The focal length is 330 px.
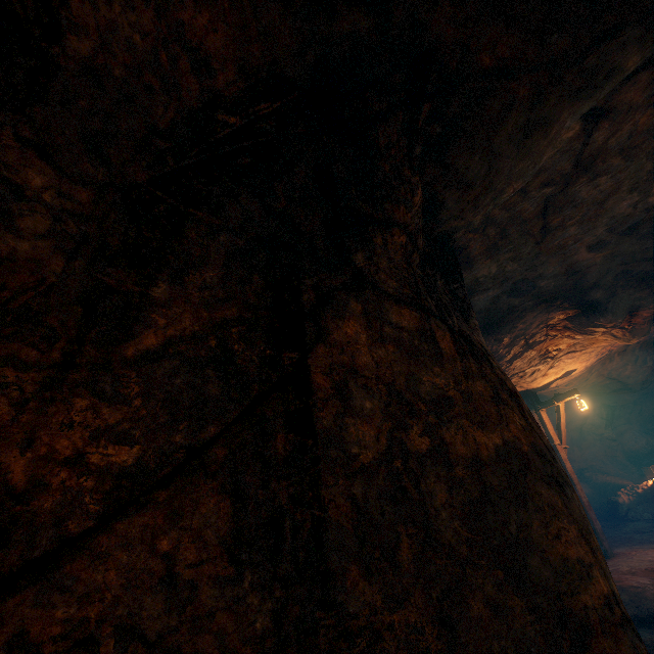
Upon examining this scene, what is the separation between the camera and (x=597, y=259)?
563 centimetres

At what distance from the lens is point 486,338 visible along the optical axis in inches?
290

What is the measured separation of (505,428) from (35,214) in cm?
266

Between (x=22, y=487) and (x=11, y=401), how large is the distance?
0.88 ft

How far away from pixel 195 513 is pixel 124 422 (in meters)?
0.45

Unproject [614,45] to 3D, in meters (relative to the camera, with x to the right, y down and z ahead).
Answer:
(1.92, -1.88, 2.19)

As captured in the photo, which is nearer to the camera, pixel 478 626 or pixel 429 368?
pixel 478 626

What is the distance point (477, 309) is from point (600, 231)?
2200 mm

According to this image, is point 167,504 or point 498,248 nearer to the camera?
point 167,504

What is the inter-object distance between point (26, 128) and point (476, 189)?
305 cm

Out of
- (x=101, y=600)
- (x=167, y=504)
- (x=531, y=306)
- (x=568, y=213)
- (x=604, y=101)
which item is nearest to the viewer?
(x=101, y=600)

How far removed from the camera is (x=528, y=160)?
283 cm

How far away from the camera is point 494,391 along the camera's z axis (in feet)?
7.62

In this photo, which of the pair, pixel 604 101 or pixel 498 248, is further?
pixel 498 248

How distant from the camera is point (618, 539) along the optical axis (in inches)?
414

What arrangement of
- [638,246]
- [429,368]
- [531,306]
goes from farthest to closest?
[531,306], [638,246], [429,368]

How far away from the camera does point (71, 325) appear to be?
47.9 inches

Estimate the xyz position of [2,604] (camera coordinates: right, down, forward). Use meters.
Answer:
(-0.90, 0.77, 0.91)

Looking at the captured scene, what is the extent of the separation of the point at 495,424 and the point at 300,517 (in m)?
1.43

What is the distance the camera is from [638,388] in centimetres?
1230

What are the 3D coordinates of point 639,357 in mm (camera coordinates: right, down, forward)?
(10763, 1039, 11273)

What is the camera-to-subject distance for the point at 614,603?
172cm

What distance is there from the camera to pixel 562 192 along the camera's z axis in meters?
4.21
